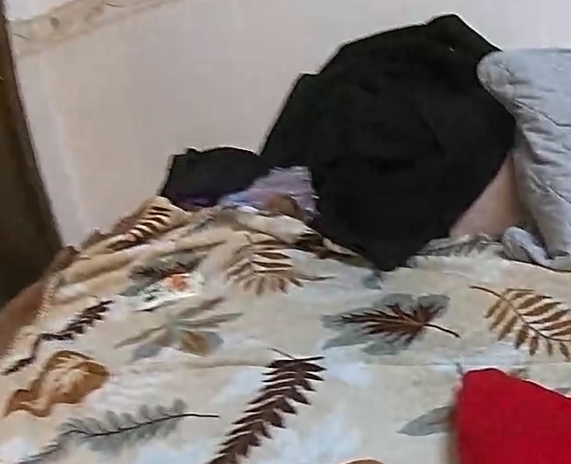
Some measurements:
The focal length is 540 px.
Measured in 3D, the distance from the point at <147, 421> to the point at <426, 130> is 23 inches.
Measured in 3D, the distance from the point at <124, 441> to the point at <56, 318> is 15 inches.
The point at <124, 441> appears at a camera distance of 19 inches.
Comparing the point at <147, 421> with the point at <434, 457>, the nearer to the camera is the point at <434, 457>.
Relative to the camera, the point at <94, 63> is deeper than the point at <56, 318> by 20 inches.
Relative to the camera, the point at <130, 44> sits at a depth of 49 inches.
